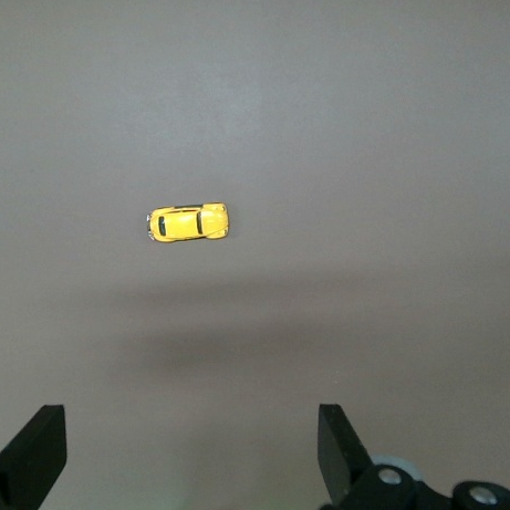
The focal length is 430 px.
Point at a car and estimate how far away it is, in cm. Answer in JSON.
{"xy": [188, 224], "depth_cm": 56.7}
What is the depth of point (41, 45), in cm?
56.1
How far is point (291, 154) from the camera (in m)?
0.580
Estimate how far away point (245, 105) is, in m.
0.570
